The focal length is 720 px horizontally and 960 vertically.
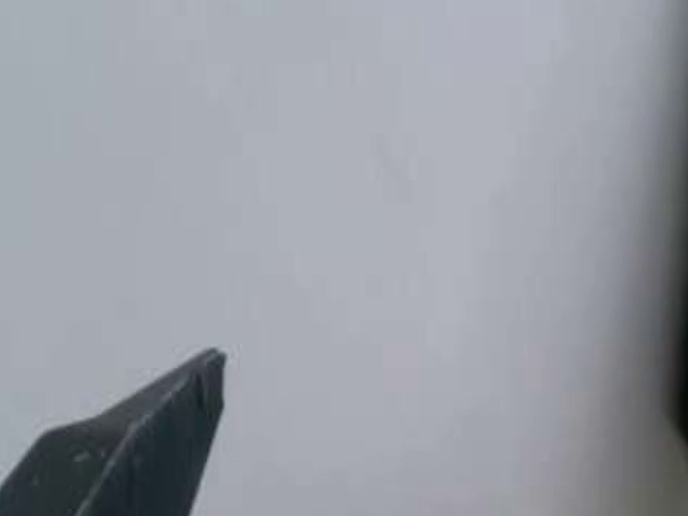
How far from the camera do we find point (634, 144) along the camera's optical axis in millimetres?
363

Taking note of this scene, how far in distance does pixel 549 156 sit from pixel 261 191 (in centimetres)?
15.5

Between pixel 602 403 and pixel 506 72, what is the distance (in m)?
0.14

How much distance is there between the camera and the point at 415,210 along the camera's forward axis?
1.273 feet

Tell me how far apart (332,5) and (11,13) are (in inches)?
6.79

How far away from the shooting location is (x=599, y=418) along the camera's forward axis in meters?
0.38

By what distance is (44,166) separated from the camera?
42.5 centimetres

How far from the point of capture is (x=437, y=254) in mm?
388

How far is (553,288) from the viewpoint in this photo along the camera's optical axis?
0.38 metres

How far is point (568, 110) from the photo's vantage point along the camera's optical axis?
0.37 m

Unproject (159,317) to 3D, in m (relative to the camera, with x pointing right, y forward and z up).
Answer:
(-0.101, 0.420, -0.026)

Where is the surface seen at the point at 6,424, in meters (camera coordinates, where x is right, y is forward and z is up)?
(-0.193, 0.443, -0.074)

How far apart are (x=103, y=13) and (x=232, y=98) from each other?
7.5cm

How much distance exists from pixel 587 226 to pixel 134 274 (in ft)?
0.82

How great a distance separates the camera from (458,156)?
381mm

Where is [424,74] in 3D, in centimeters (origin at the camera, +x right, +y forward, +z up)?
(4.3, 38.1, 7.2)

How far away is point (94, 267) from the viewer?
0.42m
